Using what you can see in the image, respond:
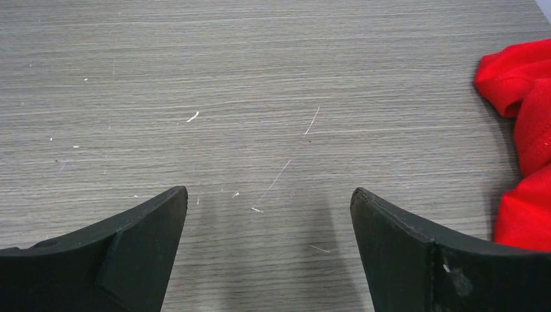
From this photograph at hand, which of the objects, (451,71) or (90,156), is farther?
(451,71)

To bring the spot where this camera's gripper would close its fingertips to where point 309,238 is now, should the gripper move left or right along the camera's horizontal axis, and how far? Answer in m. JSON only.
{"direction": "right", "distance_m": 0.027}

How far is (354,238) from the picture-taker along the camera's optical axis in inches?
7.08

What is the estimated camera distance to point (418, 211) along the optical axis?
187 mm

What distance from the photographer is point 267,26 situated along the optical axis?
0.26 meters

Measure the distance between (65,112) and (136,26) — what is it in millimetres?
103

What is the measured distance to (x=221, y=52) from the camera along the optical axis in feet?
0.81

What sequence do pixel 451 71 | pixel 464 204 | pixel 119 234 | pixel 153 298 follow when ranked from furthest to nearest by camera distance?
pixel 451 71, pixel 464 204, pixel 153 298, pixel 119 234

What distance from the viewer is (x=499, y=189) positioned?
0.637 ft

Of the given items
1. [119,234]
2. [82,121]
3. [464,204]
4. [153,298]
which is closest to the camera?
[119,234]

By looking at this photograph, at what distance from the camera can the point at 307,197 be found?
191 millimetres

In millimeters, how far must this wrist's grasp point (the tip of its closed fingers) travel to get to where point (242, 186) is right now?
48

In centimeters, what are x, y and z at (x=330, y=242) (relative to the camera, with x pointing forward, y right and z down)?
(17.9, 3.7, 5.3)

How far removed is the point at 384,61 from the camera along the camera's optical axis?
0.24 metres

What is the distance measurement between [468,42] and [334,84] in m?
0.14

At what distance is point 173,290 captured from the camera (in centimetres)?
16.6

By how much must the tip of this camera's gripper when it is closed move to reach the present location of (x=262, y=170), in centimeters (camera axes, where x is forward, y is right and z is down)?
(5.0, -0.4, -1.0)

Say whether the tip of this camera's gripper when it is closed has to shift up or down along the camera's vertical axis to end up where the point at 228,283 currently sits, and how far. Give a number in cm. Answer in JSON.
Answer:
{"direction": "down", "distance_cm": 5.6}

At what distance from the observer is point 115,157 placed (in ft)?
0.67

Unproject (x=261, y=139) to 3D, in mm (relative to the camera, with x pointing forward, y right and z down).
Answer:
(210, -8, -15)

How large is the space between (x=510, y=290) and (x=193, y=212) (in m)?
0.17

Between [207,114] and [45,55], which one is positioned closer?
[207,114]

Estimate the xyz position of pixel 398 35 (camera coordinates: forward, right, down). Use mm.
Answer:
(257, 117, -114)

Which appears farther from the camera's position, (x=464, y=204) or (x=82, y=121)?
(x=82, y=121)

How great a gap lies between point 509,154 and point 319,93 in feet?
0.49

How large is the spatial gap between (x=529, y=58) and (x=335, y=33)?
150 mm

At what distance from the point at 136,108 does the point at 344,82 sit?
0.556 feet
